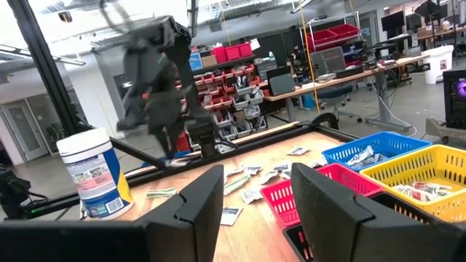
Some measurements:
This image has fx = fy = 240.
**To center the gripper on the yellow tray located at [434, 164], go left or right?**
right

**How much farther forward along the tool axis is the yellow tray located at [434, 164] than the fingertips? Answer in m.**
roughly 0.251 m

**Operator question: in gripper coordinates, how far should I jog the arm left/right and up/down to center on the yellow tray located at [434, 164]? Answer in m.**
0.323 m right / 0.131 m down

